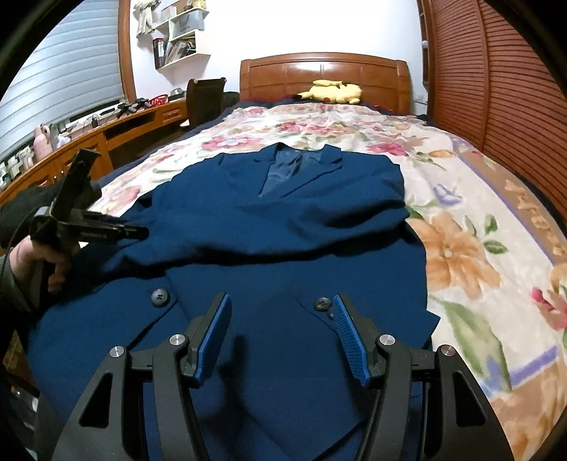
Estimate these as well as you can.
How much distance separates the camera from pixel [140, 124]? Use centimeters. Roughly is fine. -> 118
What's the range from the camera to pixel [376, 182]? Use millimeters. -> 265
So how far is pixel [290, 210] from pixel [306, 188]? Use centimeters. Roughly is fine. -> 10
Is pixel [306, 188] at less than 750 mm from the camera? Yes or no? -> yes
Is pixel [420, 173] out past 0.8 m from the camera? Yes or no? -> no
